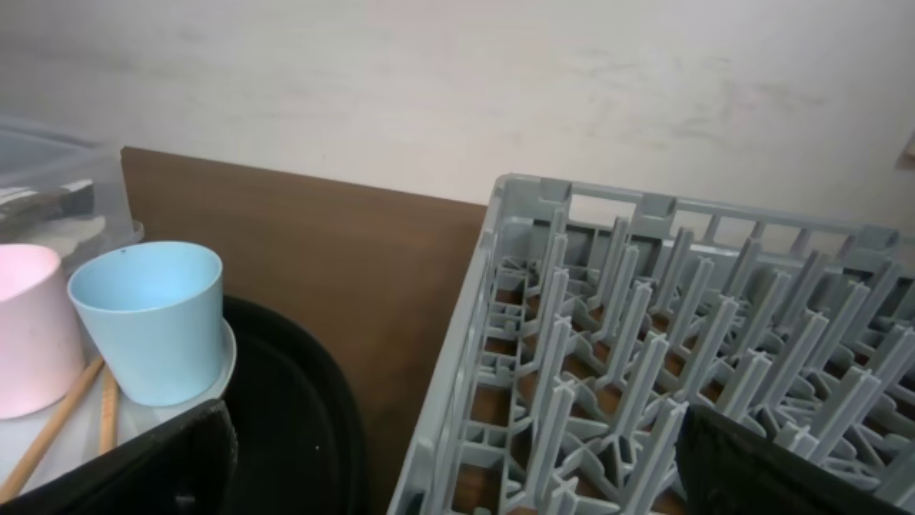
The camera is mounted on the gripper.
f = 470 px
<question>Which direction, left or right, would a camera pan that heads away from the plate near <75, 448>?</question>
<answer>right</answer>
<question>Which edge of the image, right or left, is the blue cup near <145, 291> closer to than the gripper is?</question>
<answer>left</answer>
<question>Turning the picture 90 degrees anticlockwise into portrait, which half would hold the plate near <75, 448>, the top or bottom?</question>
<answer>bottom</answer>
